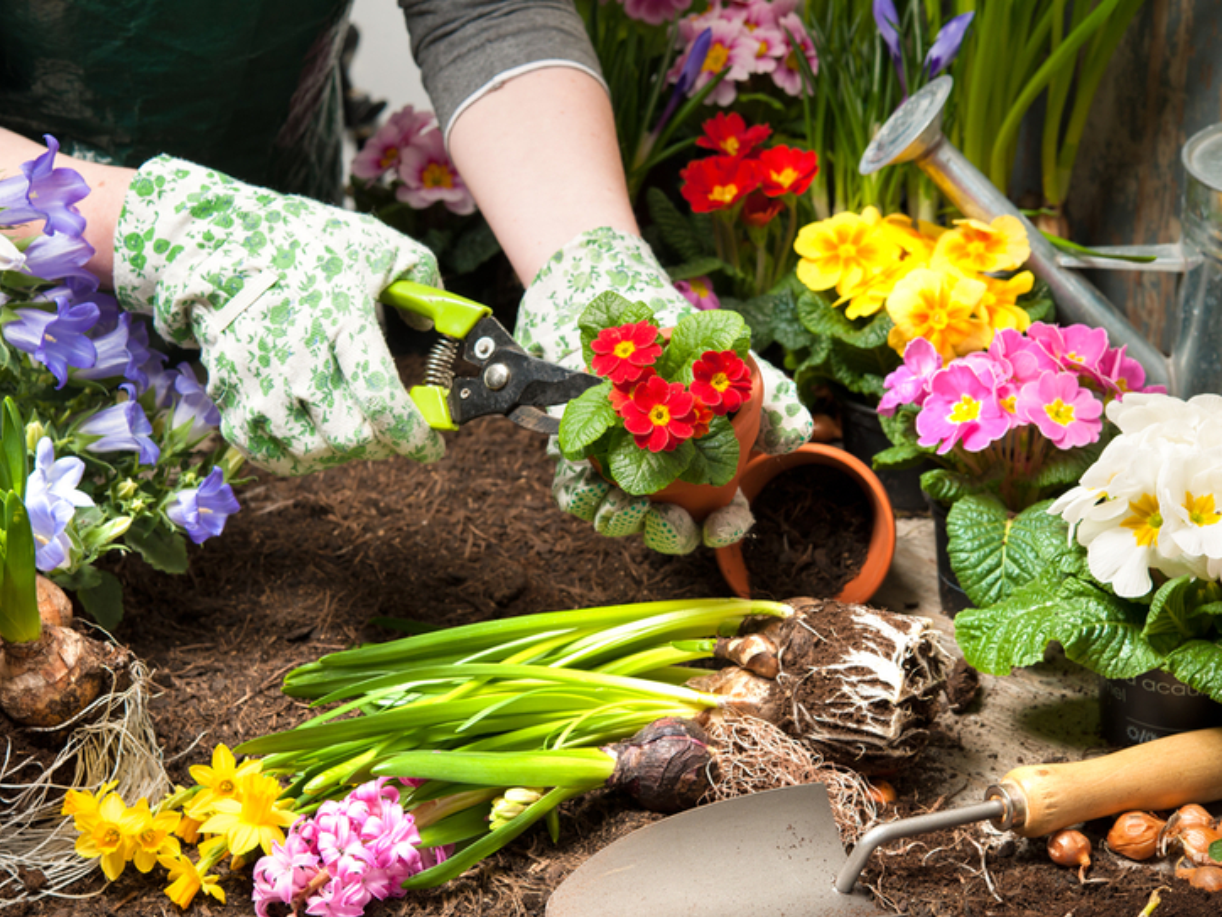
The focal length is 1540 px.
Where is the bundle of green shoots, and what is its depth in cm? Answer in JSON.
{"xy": [519, 716], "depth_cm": 72.7}
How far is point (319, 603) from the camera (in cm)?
84.2
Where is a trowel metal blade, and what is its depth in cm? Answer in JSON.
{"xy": [713, 882], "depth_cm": 65.9}
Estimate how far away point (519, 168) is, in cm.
80.8
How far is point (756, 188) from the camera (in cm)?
97.6
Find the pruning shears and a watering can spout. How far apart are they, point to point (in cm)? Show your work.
Pruning shears: pixel (492, 360), depth: about 71.1 cm
Watering can spout: pixel (988, 205), depth: about 87.1 cm
Difference in the image plane: about 29.3 cm
Depth difference = 87.1 - 71.1 = 16.0 cm
Straight-line distance = sqrt(difference in the image plane^2 + depth difference^2) = sqrt(29.3^2 + 16.0^2) = 33.4 cm
